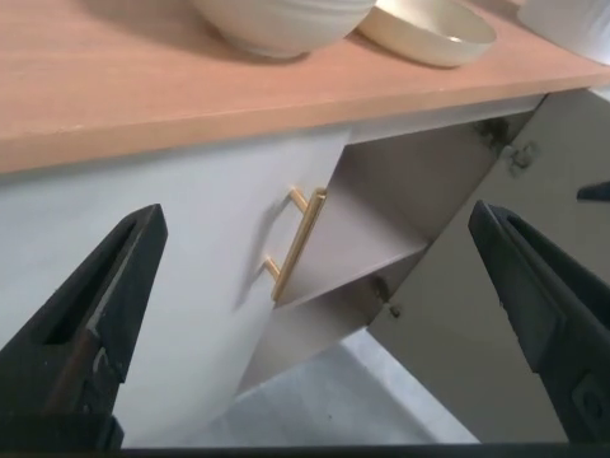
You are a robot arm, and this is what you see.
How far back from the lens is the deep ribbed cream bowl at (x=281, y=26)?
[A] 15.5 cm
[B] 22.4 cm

B

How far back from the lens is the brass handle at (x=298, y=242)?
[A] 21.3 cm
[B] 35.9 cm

B

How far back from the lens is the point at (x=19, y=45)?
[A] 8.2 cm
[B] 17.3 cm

B

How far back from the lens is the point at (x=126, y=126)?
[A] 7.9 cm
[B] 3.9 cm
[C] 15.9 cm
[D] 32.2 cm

C

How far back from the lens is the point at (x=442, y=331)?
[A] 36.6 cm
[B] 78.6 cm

B

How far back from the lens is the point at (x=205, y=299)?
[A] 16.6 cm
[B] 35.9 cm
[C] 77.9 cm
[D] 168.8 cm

B

